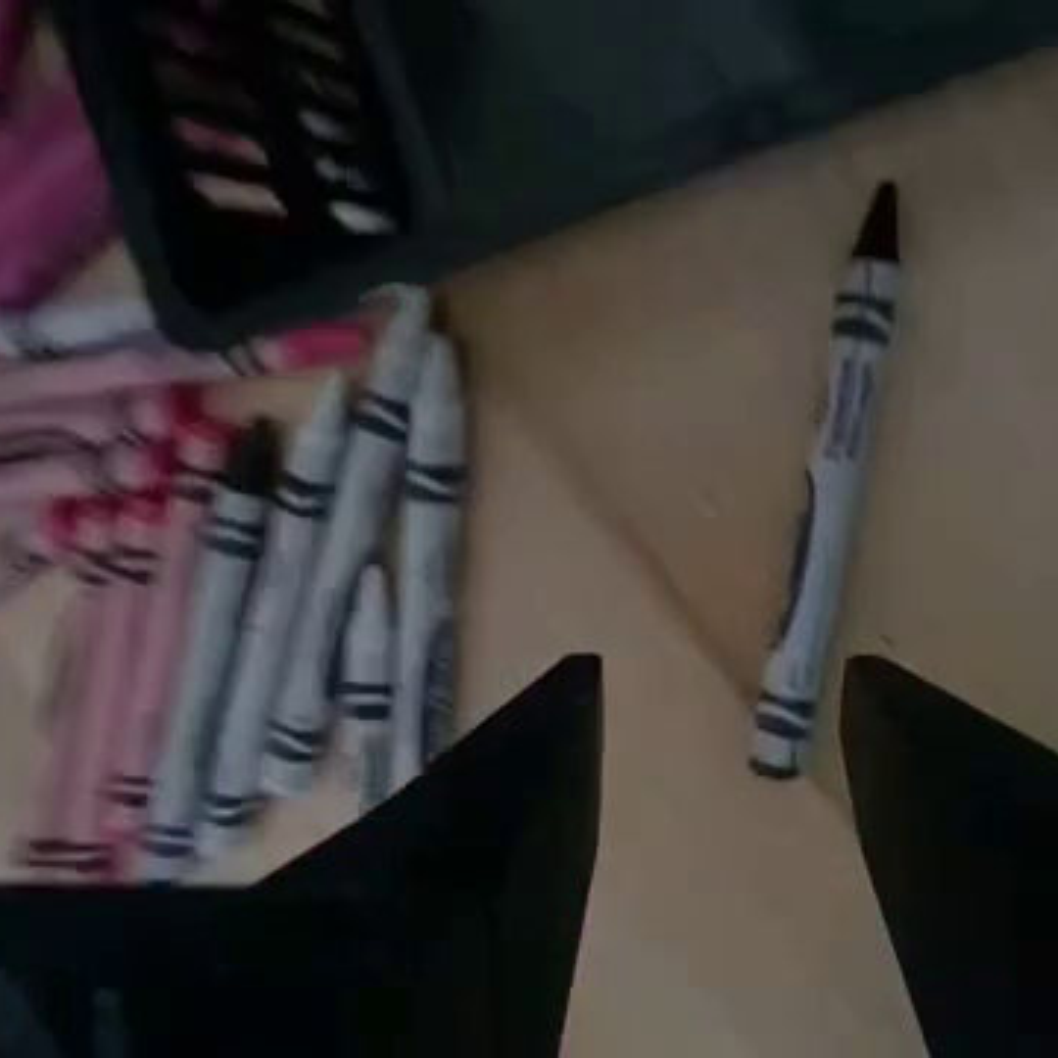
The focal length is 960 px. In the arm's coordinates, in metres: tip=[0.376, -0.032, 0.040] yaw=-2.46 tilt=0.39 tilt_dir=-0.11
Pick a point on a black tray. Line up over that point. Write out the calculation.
Black tray: at (580, 86)
Going straight down, the gripper lands at: (785, 638)
Offset right in the picture: about -0.032 m
Offset up in the picture: about 0.086 m
Picture right, in the arm's axes = (cos(yaw), sin(yaw)) = (cos(-2.46), sin(-2.46)) = (-0.777, -0.630)
Picture up, in the arm's axes = (-sin(yaw), cos(yaw)) = (0.630, -0.777)
Move = offset right * picture right + offset up * picture up = -0.032 * (-0.777, -0.630) + 0.086 * (0.630, -0.777) = (0.079, -0.047) m
New position = tip + move = (0.376, -0.032) + (0.079, -0.047) = (0.455, -0.079) m
Distance to move = sqrt(0.079^2 + (-0.047)^2) = 0.092 m
Lined up already (within 0.02 m)? 0.092 >= 0.02, so no
